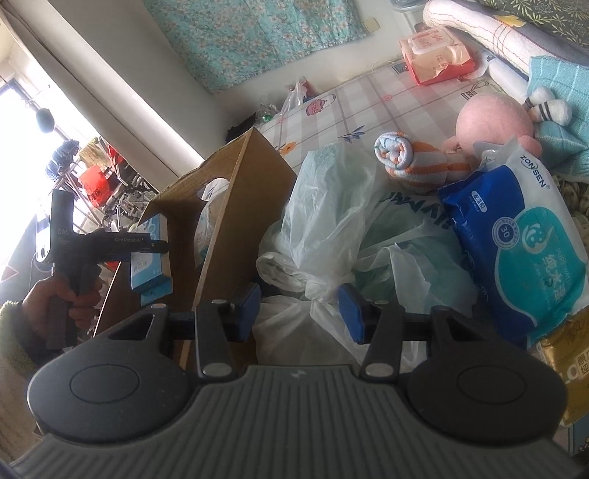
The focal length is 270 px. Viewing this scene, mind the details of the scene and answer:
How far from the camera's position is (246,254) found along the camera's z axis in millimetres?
266

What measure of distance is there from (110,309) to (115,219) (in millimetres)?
1653

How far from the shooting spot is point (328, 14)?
135.0 cm

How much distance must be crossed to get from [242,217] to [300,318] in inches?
5.34

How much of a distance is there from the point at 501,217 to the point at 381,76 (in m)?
0.467

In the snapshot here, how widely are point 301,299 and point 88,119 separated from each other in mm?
1782

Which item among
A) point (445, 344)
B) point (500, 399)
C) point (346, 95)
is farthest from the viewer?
point (346, 95)

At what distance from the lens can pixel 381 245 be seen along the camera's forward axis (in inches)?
6.85

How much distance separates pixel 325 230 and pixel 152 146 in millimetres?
1768

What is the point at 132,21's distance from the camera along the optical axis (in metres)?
1.252

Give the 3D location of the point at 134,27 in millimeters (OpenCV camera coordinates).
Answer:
(-1121, -1353, 1271)

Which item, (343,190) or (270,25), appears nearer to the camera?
(343,190)

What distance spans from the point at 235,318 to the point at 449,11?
22.82 inches

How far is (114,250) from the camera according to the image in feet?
0.887

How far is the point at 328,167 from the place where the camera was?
221 millimetres

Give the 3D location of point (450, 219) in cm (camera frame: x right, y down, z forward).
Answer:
(10.8, -0.4, 17.5)

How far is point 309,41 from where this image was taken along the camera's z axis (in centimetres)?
150.6

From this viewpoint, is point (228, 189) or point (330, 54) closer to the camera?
point (228, 189)

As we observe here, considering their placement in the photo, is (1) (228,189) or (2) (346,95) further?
(2) (346,95)

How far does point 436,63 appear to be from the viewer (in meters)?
0.345

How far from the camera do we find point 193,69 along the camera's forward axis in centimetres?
167.4

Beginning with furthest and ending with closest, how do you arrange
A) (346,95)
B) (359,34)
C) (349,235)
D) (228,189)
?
(359,34)
(346,95)
(228,189)
(349,235)

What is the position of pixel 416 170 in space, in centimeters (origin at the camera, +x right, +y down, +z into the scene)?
(8.4, -3.8, 18.2)
